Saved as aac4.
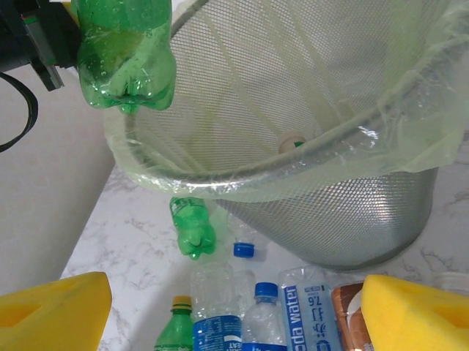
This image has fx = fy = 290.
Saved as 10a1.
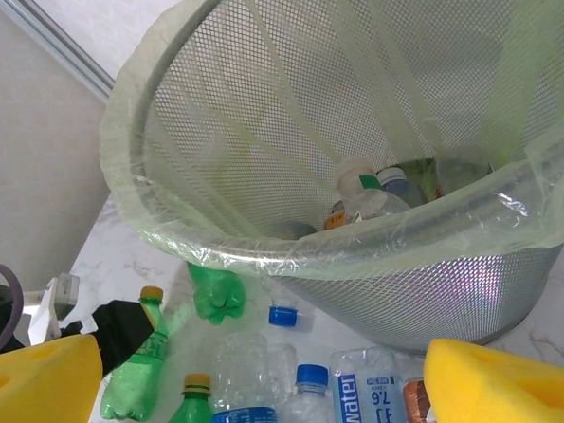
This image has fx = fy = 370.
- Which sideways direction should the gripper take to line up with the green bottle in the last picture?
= left
